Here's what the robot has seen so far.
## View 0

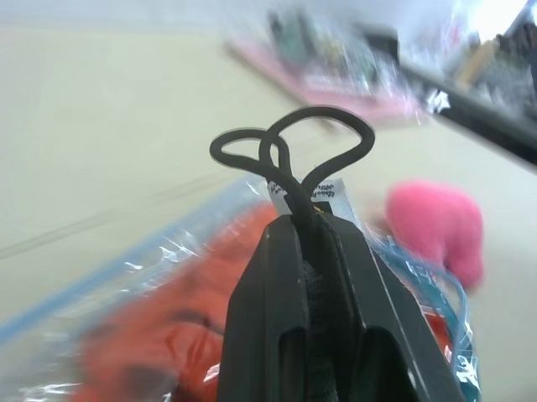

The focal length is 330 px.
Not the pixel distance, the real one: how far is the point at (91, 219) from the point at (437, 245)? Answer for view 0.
10.7 inches
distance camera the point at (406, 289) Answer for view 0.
2.6 inches
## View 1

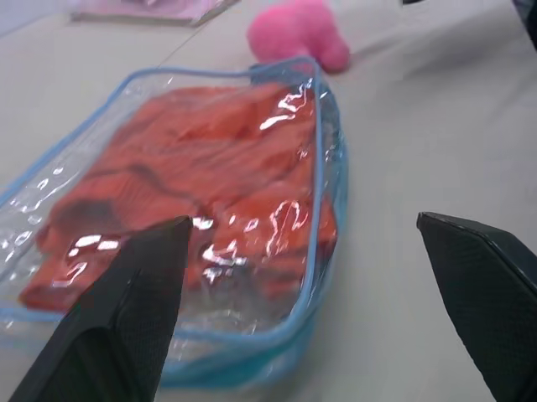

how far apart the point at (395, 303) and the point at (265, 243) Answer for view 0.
1.2 inches
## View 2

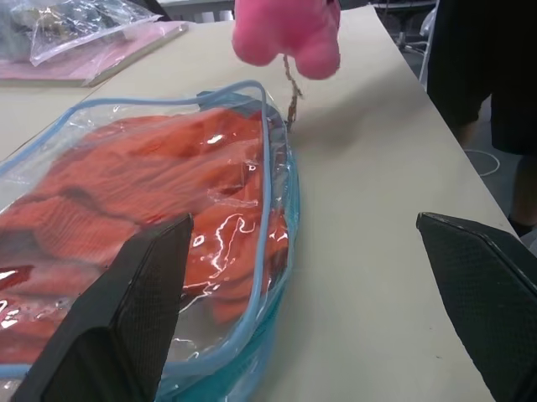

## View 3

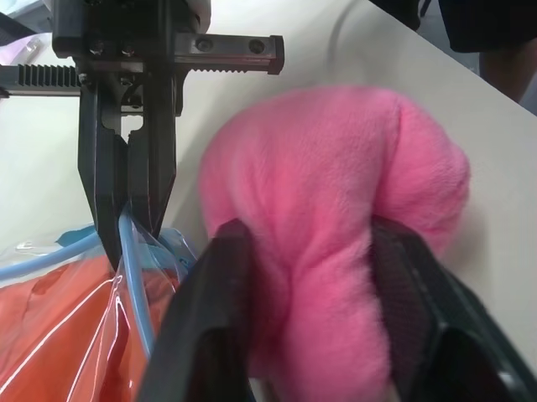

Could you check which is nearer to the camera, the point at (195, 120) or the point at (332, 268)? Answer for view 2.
The point at (332, 268)
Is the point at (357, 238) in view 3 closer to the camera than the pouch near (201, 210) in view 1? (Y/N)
Y
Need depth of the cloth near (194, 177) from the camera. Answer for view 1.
7.2 inches
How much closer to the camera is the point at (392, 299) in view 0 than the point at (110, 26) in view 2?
18.3 inches
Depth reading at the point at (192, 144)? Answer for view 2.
8.6 inches
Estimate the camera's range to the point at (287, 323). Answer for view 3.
3.2 inches
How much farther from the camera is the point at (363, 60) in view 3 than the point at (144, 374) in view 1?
5.9 inches
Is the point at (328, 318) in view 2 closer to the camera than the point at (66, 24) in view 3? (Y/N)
N
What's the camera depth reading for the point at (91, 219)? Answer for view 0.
8.7 inches
